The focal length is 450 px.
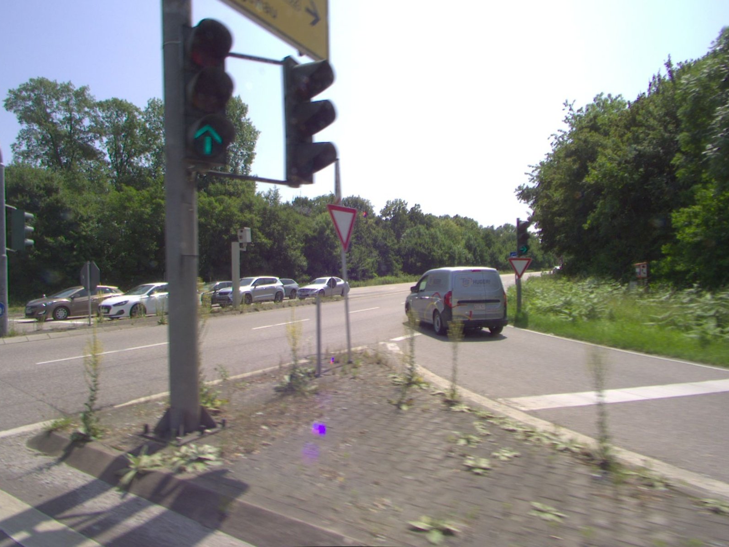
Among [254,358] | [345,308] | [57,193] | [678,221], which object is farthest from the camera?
[57,193]

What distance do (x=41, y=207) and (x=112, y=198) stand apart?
5.42 meters

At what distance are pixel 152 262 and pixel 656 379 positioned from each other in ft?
127

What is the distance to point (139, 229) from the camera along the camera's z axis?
3768 centimetres

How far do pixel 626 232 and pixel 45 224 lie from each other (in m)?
41.3

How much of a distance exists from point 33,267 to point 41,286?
74.2 inches

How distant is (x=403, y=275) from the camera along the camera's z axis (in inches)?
3033

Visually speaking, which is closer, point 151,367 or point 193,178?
point 193,178

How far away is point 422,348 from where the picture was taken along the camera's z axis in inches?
391

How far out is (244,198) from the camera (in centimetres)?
4606

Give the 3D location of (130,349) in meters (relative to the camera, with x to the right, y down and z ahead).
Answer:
(-5.19, 1.62, 9.63)

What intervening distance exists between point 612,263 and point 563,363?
17456 mm

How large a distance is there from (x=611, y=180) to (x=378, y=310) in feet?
47.7

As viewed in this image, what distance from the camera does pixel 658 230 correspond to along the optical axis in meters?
21.2

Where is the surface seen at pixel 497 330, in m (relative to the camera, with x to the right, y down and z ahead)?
(3.63, 1.50, 12.40)

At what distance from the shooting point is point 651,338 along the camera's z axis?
10161 mm

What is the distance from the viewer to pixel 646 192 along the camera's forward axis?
857 inches

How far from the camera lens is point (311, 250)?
56.4 m

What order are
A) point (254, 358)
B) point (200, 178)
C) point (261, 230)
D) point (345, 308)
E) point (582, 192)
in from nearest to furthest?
1. point (200, 178)
2. point (254, 358)
3. point (345, 308)
4. point (582, 192)
5. point (261, 230)

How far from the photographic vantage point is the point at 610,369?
7900 millimetres

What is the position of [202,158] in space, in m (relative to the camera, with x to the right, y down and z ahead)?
(-1.40, -0.95, 3.79)

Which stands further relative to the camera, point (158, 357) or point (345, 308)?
point (345, 308)

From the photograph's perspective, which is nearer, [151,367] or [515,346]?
[151,367]
